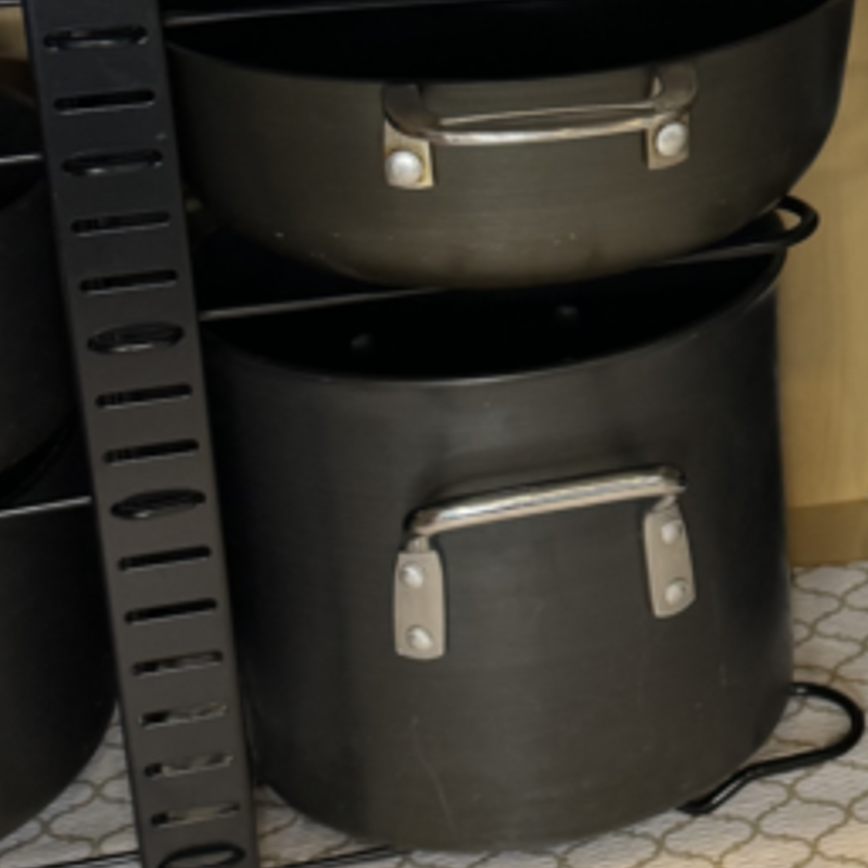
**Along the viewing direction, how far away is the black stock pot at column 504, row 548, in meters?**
1.263 meters.

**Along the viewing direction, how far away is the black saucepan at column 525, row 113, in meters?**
1.176 meters.

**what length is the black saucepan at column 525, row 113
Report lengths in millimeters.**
246 millimeters.

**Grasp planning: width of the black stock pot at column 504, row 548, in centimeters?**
25.4 centimeters.

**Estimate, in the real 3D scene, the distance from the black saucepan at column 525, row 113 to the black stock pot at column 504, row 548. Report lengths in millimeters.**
190 millimeters.

